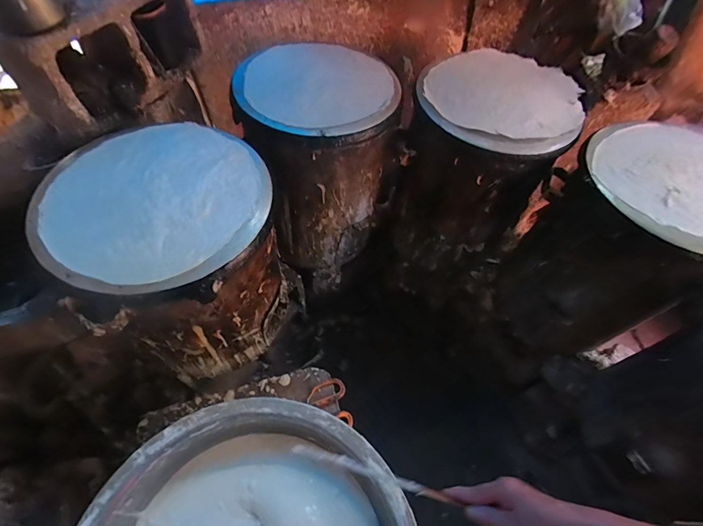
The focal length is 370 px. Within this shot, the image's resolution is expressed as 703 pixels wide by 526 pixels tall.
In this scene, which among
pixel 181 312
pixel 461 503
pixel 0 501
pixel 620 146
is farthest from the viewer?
pixel 0 501

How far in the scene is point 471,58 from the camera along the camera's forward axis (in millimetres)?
904

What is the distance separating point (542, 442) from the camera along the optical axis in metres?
1.113

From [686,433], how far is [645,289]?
29.1cm

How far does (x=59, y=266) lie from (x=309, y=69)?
0.660 meters

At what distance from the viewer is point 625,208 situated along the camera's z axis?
2.314ft

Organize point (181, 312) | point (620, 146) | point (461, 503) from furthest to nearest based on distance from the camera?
point (620, 146) → point (181, 312) → point (461, 503)

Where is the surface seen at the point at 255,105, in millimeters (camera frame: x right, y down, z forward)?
(-205, -333, 788)

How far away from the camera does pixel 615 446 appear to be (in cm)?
81.8

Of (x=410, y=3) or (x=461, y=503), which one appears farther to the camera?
(x=410, y=3)

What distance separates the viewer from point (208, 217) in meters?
0.595

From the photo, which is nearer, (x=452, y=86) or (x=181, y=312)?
(x=181, y=312)

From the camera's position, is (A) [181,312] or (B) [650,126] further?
(B) [650,126]

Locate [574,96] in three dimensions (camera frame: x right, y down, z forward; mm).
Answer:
(511, -381, 859)

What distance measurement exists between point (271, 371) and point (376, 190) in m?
0.747

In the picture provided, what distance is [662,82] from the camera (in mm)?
1066

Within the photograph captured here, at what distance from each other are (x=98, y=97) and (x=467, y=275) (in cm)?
103.8

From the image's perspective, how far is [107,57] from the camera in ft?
2.988

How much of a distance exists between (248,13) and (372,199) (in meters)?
0.612

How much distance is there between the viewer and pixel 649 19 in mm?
1056

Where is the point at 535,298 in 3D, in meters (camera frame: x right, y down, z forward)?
(0.509, 0.101, 1.019)

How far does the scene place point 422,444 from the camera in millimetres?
1348

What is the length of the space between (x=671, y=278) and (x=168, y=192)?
3.198 feet
